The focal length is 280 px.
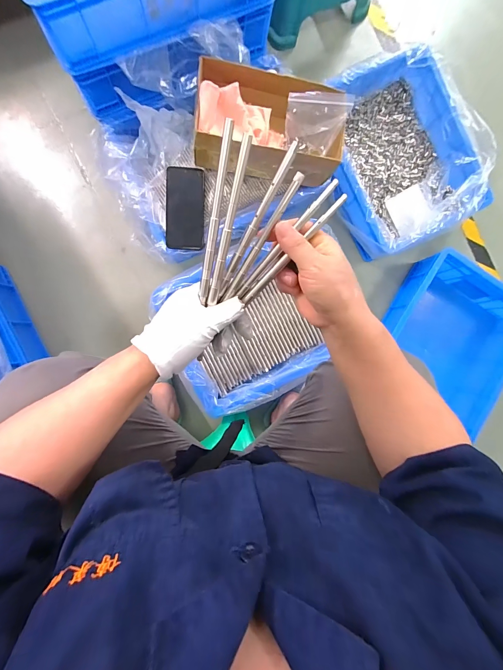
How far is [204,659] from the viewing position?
0.134m

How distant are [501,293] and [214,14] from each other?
86.0 centimetres

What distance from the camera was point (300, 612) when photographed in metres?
0.163

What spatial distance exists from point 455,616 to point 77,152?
3.168 feet

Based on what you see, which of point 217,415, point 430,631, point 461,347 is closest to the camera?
point 430,631

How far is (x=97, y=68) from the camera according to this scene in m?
0.500

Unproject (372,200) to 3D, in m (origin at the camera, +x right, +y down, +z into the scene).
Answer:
(0.319, -0.354, 0.748)

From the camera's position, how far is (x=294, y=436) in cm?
41.8

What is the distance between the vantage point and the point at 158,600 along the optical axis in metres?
0.167

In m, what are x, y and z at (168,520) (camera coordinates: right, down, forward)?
(-0.062, 0.138, 0.212)

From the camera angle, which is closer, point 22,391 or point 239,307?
point 239,307

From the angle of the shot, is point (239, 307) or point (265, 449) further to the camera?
point (265, 449)

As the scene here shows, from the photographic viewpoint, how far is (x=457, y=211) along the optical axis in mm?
667

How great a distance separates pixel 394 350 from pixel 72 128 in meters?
0.879

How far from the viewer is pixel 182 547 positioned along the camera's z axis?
196 millimetres

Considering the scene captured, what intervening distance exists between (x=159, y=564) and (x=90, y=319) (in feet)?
2.115

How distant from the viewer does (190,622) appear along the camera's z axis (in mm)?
145

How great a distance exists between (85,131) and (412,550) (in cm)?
97.4

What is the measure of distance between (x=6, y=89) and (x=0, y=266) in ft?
1.565

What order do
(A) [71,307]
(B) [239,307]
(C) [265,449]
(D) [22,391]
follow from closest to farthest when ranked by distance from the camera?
(B) [239,307] → (D) [22,391] → (C) [265,449] → (A) [71,307]

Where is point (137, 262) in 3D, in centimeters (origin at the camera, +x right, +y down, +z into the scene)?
(-28.5, -18.2, 71.2)

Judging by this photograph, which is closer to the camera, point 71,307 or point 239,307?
point 239,307

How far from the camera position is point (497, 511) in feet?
0.741
